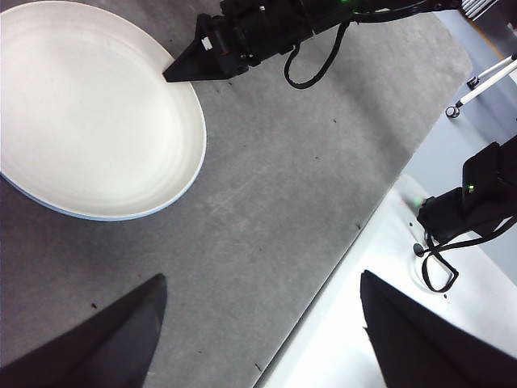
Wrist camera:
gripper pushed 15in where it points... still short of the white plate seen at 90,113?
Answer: No.
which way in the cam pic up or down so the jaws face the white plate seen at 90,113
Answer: Up.
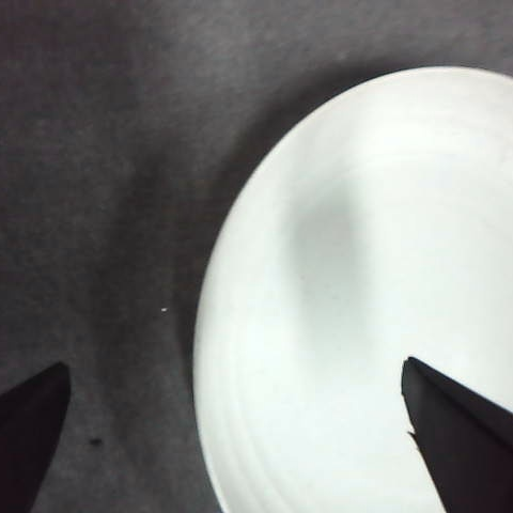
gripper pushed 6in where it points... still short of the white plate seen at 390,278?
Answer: No.
